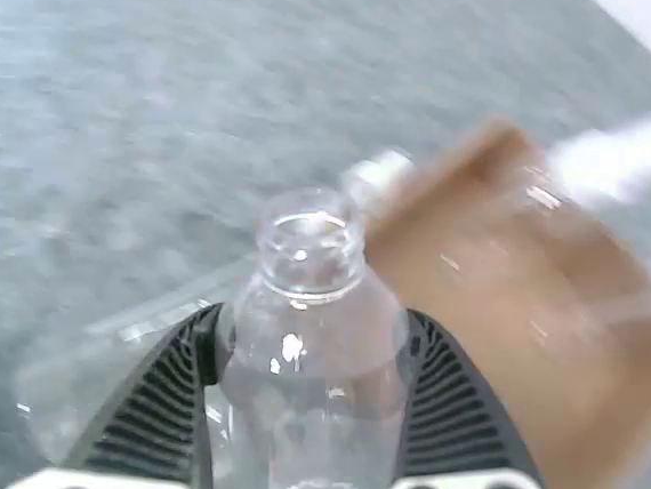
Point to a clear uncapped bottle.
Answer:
(308, 359)

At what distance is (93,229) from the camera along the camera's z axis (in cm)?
27.3

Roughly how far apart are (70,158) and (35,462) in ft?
0.50

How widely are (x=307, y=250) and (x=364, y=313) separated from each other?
0.068ft

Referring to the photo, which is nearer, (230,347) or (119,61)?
(230,347)

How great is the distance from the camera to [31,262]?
0.864 feet

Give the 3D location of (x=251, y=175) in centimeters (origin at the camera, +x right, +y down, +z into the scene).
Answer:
(-4.2, -4.0, 29.7)

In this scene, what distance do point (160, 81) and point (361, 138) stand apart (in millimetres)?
125

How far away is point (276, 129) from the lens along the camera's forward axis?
0.31m

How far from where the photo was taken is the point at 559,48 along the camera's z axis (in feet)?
1.24

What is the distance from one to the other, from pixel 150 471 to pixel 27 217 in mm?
231

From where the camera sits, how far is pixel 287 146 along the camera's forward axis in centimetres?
30.8

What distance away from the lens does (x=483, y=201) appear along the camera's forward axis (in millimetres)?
325

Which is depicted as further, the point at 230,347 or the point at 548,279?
the point at 548,279

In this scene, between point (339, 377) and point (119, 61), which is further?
point (119, 61)

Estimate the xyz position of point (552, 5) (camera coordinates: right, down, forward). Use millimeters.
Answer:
(173, -183, 390)

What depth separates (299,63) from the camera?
32.9 centimetres

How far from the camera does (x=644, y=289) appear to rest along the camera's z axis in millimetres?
297
